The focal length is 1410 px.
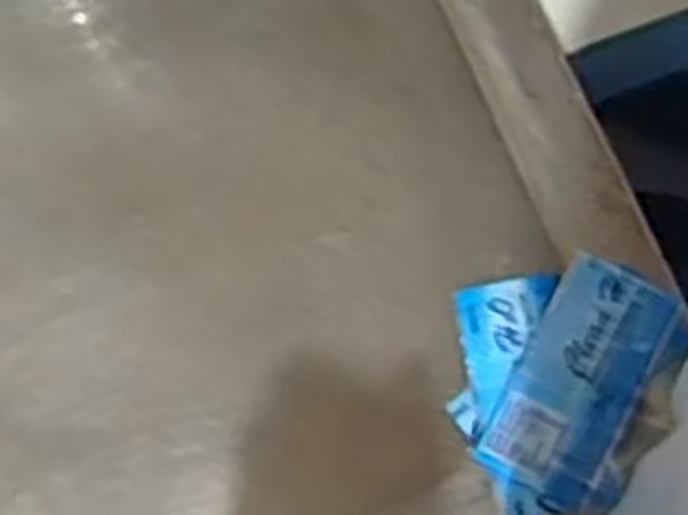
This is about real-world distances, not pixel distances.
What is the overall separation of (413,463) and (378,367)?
43 millimetres

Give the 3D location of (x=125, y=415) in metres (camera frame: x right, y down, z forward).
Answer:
(-0.090, 0.066, 0.591)

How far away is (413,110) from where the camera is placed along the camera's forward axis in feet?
2.019

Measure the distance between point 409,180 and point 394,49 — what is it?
0.064m

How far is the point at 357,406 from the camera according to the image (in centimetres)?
58.6

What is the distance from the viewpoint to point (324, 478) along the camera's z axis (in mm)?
578

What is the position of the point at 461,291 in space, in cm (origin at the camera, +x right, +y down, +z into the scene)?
(5.0, 1.4, 59.2)

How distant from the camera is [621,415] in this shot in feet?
1.842

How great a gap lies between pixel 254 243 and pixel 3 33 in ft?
0.499

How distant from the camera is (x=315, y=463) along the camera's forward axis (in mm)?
580

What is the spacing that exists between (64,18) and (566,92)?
0.227 meters

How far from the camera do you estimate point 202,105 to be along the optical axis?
2.048 feet

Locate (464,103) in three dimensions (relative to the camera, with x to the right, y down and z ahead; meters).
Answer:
(0.053, -0.068, 0.618)

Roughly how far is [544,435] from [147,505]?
163mm

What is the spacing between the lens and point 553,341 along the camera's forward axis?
1.898 ft

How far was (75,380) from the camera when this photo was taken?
598 millimetres

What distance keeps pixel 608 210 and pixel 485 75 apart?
8.3 centimetres

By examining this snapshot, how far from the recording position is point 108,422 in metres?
0.591
